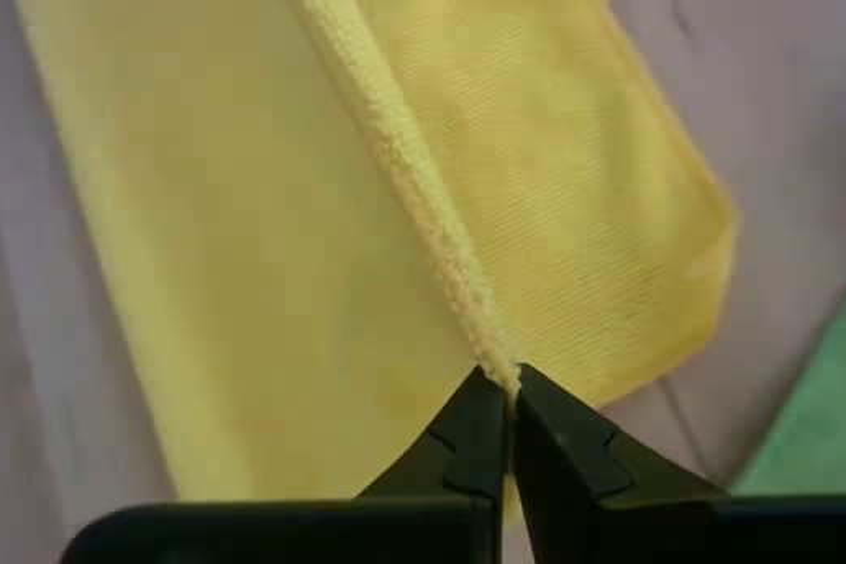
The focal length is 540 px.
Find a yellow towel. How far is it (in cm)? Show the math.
Position in the image: (241, 107)
Edge pixels: (105, 274), (657, 90)
Size in the image = √((657 - 105)² + (274 - 90)²) = 582 px
Actual size ≈ 21.5 cm
Distance = focal length × actual size / size in the image = 540 × 21.5 / 582 = 19.9 cm
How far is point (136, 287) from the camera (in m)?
0.202
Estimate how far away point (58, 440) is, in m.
0.208
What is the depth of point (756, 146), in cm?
16.6
